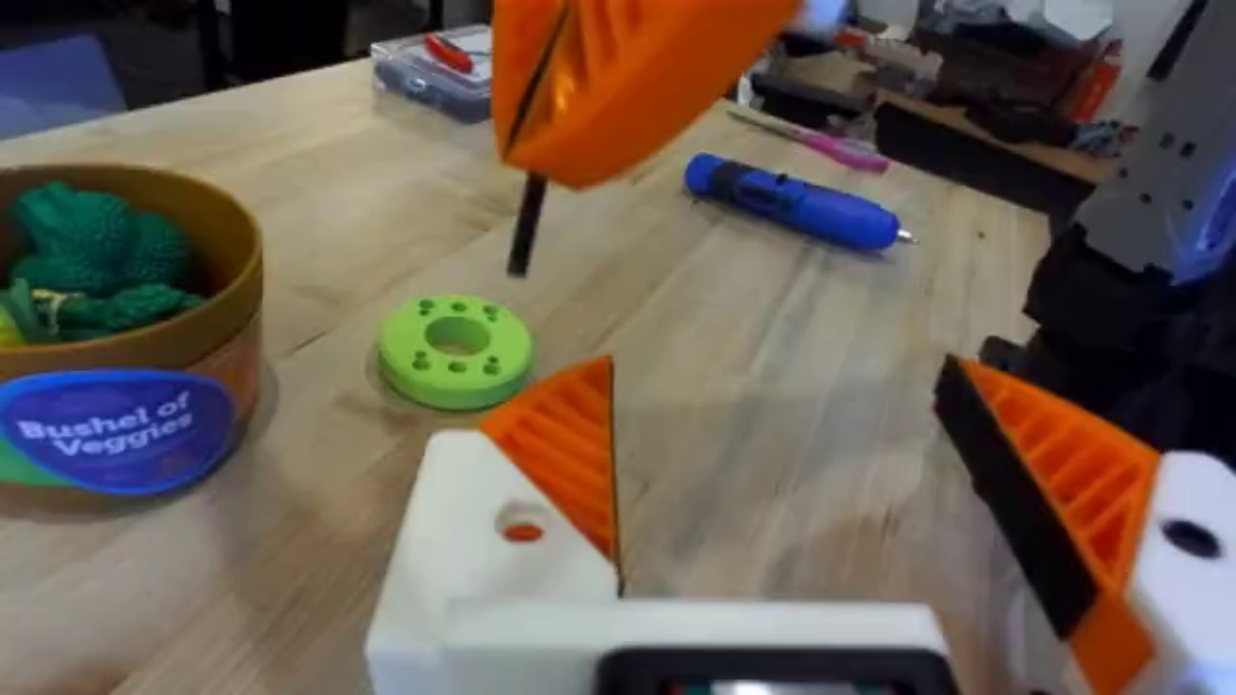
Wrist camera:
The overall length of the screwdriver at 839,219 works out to 238 millimetres.
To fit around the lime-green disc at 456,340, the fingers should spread 83 millimetres.
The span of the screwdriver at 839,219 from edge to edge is 45 millimetres.
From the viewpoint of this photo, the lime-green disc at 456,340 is 428 millimetres away.
